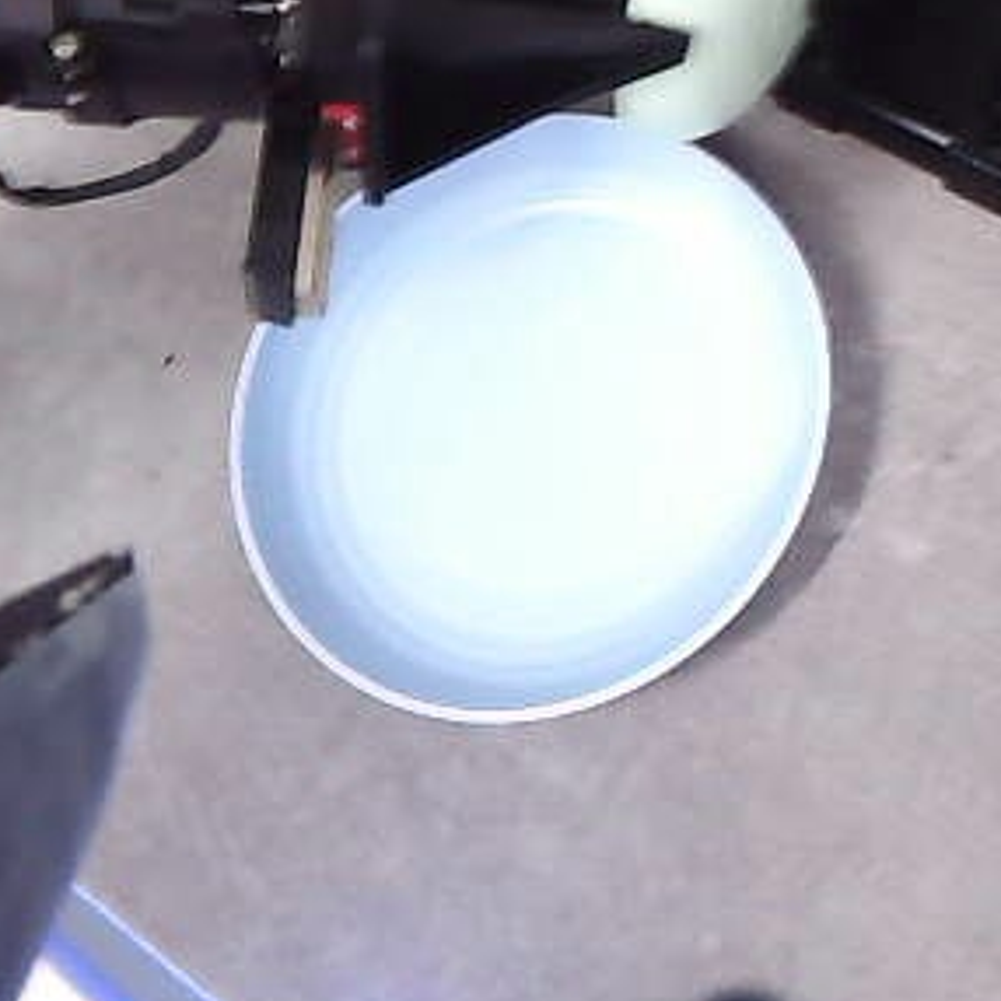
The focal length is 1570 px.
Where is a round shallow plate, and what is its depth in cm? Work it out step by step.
Position in the image: (526, 470)
Edge pixels: (251, 552), (815, 305)
Apparent size = √((815 − 251)² + (552 − 305)²) = 616 px
Real size ≈ 19.9 cm
Depth = focal length × real size ÷ apparent size = 1570 × 19.9 ÷ 616 = 50.7 cm
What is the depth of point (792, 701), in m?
0.475
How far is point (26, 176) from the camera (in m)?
0.607
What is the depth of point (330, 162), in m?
0.363
